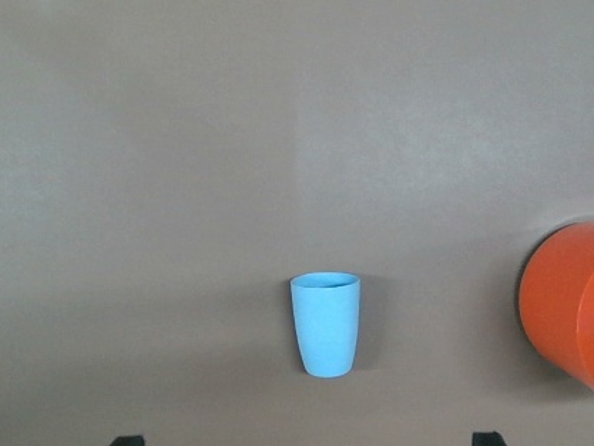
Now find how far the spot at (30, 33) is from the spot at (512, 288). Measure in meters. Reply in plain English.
Straight-line distance, the spot at (512, 288) to the spot at (30, 33): 0.641 m.
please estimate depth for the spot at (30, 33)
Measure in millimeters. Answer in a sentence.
Along the camera's viewing axis, the spot at (30, 33) is 675 mm out.
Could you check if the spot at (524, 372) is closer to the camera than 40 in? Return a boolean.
true
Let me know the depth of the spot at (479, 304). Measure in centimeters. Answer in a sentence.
The spot at (479, 304) appears at a camera distance of 64.3 cm.
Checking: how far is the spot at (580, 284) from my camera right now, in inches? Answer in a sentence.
The spot at (580, 284) appears at a camera distance of 19.1 in.
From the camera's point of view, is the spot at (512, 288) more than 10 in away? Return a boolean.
true
